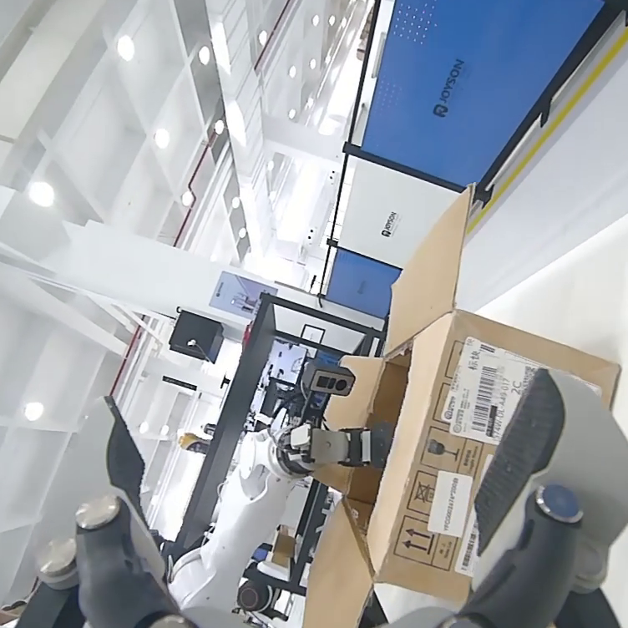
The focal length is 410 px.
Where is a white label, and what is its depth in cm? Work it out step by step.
Position in the image: (453, 488)
Opposite edges: (444, 534), (455, 473)
Apparent span = √((455 - 444)² + (534 - 473)²) = 62 px
Actual span ≈ 4.7 cm
Distance from the camera = focal length · actual span / apparent span = 410 · 4.7 / 62 = 31.1 cm
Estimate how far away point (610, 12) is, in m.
1.727
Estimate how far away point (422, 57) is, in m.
2.244
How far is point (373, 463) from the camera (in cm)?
49.1
